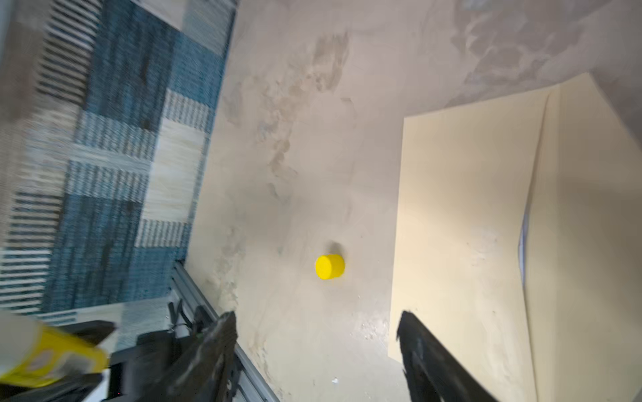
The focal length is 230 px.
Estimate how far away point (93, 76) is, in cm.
48.4
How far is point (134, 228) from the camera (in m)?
0.580
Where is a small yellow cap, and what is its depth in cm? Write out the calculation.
Position in the image: (331, 264)
Edge pixels: (315, 268), (344, 264)
Size in the image = sqrt((344 - 315)^2 + (268 - 264)^2) = 29 px
Real size ≈ 3.3 cm
Distance = focal length * real size / size in the image = 230 * 3.3 / 29 = 26.2 cm
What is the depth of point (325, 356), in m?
0.264
